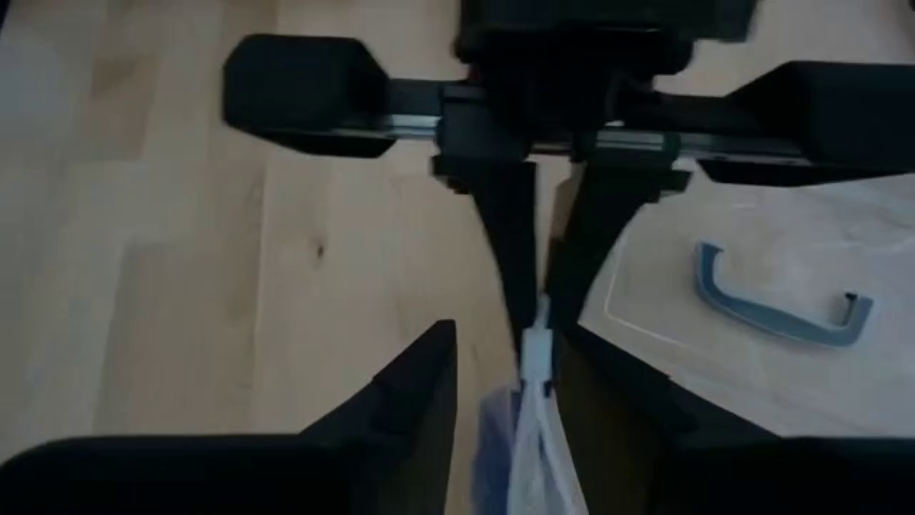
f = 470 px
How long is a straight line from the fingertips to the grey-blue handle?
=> The grey-blue handle sits 0.247 m from the gripper's fingertips.
